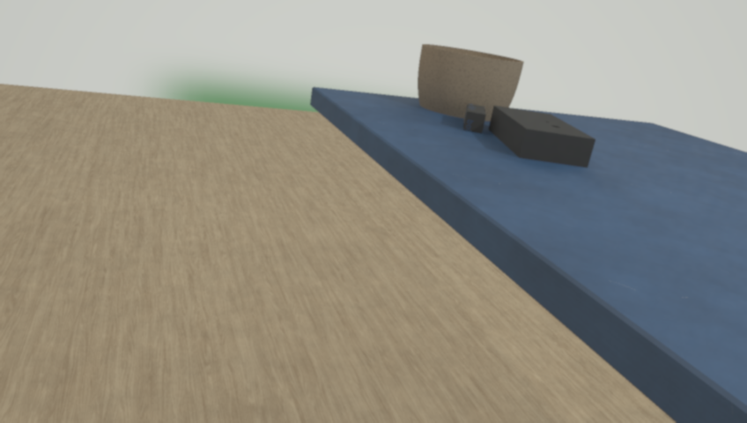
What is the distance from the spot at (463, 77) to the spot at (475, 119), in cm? Approx. 9.7 centimeters
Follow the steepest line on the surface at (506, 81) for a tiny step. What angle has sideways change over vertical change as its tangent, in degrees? Approx. 3 degrees
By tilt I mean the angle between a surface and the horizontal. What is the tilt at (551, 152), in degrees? Approx. 90 degrees
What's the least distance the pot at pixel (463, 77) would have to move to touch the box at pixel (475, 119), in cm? Approx. 1.6 centimeters
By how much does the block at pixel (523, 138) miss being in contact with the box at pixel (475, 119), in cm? Approx. 0.9 centimeters
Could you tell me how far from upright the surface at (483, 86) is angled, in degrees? Approx. 5 degrees
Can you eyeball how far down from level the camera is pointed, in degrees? Approx. 19 degrees
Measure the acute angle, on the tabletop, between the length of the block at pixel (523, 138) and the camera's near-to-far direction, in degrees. Approx. 5 degrees
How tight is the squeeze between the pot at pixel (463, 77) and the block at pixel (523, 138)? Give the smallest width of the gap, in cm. Approx. 5.2 centimeters
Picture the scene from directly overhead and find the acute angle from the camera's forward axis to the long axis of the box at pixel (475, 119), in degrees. Approx. 6 degrees
